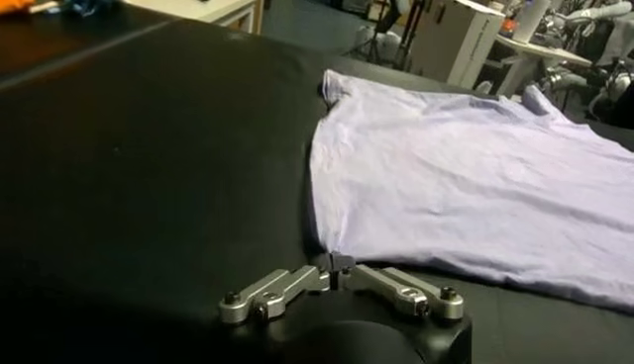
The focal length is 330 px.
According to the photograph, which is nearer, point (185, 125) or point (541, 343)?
point (541, 343)

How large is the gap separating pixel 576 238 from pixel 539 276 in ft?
0.318

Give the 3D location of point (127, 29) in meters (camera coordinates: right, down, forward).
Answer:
(-0.303, -0.252, 0.517)

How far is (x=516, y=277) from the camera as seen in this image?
24.0 cm

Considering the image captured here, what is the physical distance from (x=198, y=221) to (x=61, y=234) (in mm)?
82

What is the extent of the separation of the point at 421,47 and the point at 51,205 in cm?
179.0

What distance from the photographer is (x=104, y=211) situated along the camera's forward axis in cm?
22.5

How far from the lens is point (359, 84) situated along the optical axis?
0.490m

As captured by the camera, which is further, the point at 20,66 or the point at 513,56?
the point at 513,56

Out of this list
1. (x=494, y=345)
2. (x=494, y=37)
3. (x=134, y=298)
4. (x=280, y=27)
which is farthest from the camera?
(x=280, y=27)

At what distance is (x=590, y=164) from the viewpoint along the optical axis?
45.2 cm

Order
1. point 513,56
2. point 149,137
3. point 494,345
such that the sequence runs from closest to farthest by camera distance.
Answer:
point 494,345 → point 149,137 → point 513,56

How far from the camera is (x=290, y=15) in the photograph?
176.49 inches

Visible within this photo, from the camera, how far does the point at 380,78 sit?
1.915 feet

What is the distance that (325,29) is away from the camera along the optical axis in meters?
4.258

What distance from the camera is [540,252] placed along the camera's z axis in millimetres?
273

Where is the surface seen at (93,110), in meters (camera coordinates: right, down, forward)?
(-0.220, -0.076, 0.319)

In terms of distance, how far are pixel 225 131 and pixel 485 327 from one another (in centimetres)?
28.5

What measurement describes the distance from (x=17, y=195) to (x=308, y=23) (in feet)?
15.223

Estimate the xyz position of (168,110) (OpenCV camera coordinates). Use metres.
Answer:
(-0.158, -0.082, 0.347)

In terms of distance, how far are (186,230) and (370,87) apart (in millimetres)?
364

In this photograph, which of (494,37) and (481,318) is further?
(494,37)

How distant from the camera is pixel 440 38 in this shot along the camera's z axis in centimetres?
144.4
